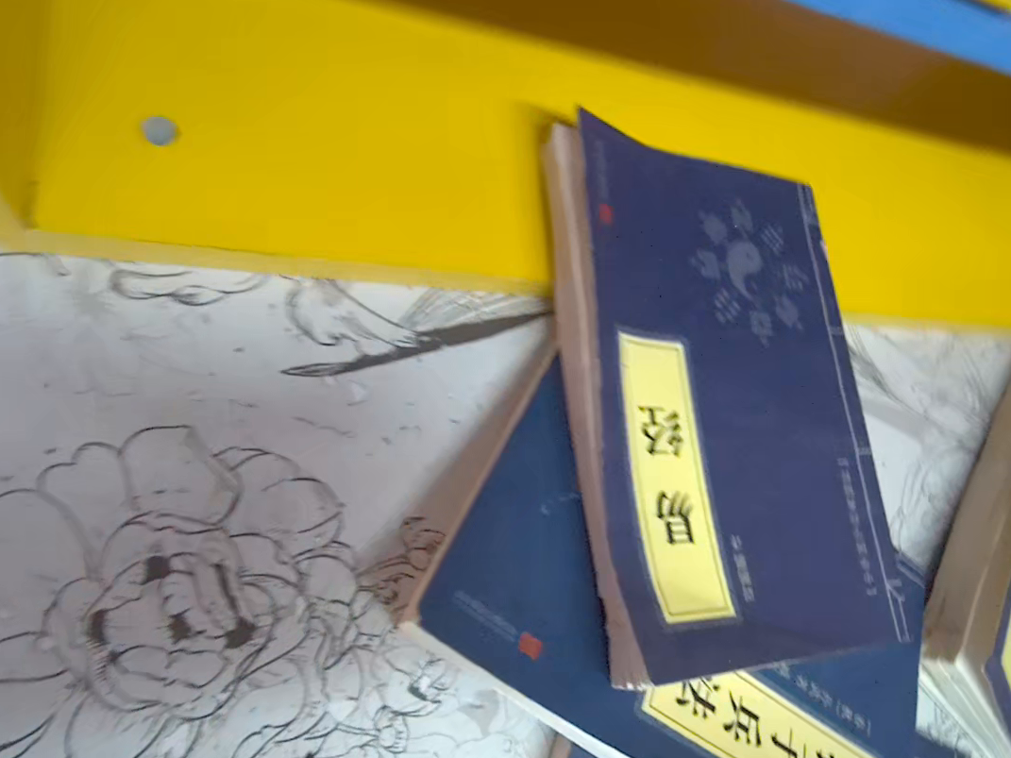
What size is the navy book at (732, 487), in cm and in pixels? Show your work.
Real size ~ 18.4 cm
Endpoints: (679, 157), (762, 666)
Size in pixels = sqrt((762 - 679)**2 + (666 - 157)**2) = 516 px
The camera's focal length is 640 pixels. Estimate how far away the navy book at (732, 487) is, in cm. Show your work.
Distance = focal length * real size / size in pixels = 640 * 18.4 / 516 = 22.8 cm
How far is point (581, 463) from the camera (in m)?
0.210
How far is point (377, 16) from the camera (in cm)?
23.6
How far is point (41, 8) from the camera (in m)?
0.180
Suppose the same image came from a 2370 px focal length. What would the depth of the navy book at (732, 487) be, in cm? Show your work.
Distance = focal length * real size / size in pixels = 2370 * 18.4 / 516 = 84.5 cm
